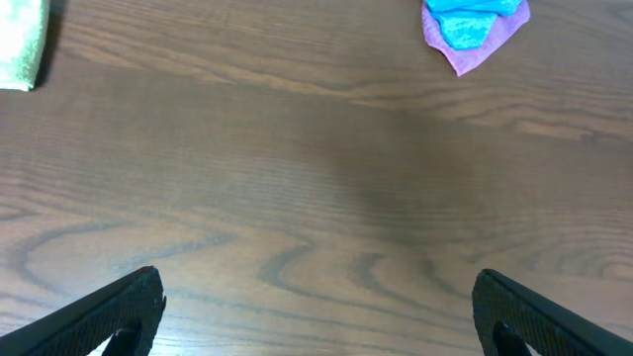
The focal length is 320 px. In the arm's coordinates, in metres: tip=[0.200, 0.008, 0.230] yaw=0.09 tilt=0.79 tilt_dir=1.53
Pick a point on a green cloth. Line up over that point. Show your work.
Green cloth: at (25, 45)
Spot straight below the gripper: (281, 295)
Error right in the image: about -0.283 m
Error up in the image: about 0.243 m
Image right, in the arm's axes = (cos(yaw), sin(yaw)) = (cos(0.09), sin(0.09)) = (0.996, 0.090)
Image up, in the arm's axes = (-sin(yaw), cos(yaw)) = (-0.090, 0.996)
Move = error right * image right + error up * image up = -0.283 * (0.996, 0.090) + 0.243 * (-0.090, 0.996) = (-0.304, 0.217) m
Goal = tip + move = (0.200, 0.008) + (-0.304, 0.217) = (-0.104, 0.225) m
Length of the move = sqrt((-0.304)^2 + 0.217^2) = 0.374 m
Lined up before the move (within 0.02 m)? 0.374 >= 0.02, so no
